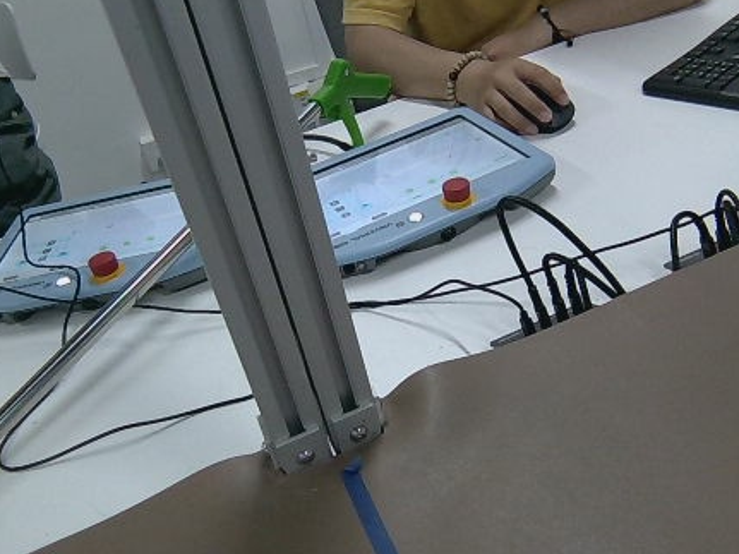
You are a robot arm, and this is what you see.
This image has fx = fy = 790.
Input: In this picture, how far from the camera is the spot at pixel x=513, y=421? (in centimetres) Roughly is fine. Use a full sentence.
Output: The camera's distance to the spot at pixel x=513, y=421 comes out to 45 centimetres.
Input: In this picture, how far from the camera is the spot at pixel x=280, y=204? (in centimetres) Roughly is fine. Use a full sentence.
Output: The camera's distance to the spot at pixel x=280, y=204 comes out to 37 centimetres.
Input: In this picture, how far from the camera is the spot at pixel x=662, y=48? (in centimetres) Roughly is fine. Use a full sentence.
Output: The camera's distance to the spot at pixel x=662, y=48 comes out to 112 centimetres.
Input: In this picture, how far from the camera is the spot at pixel x=319, y=371? (in centimetres) Roughly is fine. Use a full sentence.
Output: The camera's distance to the spot at pixel x=319, y=371 comes out to 42 centimetres.
Input: In this picture, how far from the camera is the spot at pixel x=537, y=227? (in centimetres) Roughly is fine. Use a full sentence.
Output: The camera's distance to the spot at pixel x=537, y=227 comes out to 80 centimetres.
Input: In this picture, how far from the camera is the spot at pixel x=206, y=88? (in centimetres) Roughly is fine. Use a full sentence.
Output: The camera's distance to the spot at pixel x=206, y=88 comes out to 33 centimetres.
